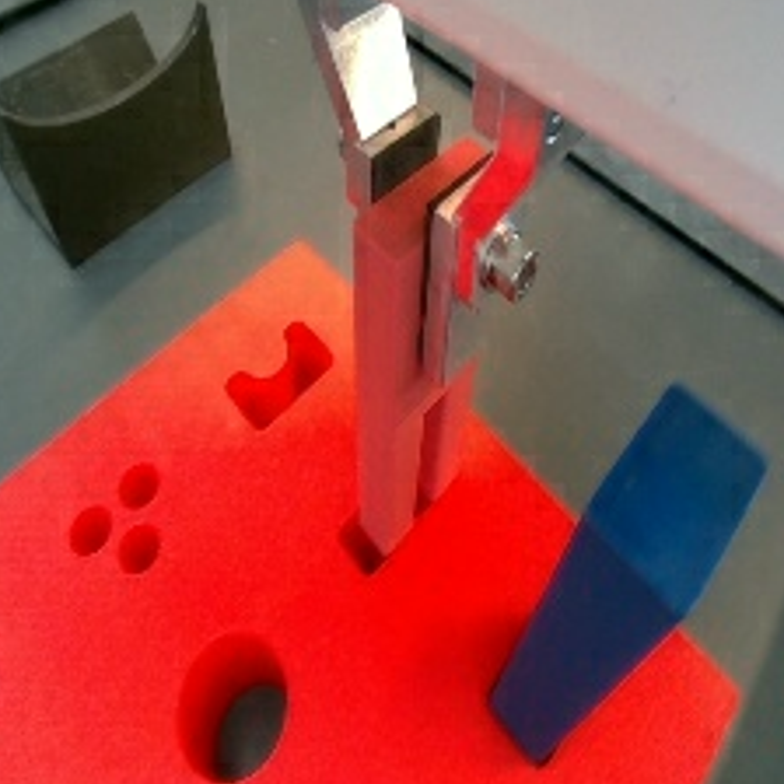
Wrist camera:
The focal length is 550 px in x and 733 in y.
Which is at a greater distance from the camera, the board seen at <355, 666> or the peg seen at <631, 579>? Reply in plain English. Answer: Comparing the board seen at <355, 666> with the peg seen at <631, 579>, the object at greater depth is the board.
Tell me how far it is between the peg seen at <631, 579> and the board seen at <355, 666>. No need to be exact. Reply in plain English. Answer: Straight-line distance, the peg seen at <631, 579> to the board seen at <355, 666>: 109mm.
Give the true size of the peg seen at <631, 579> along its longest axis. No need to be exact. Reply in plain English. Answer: At its longest, the peg seen at <631, 579> measures roughly 100mm.
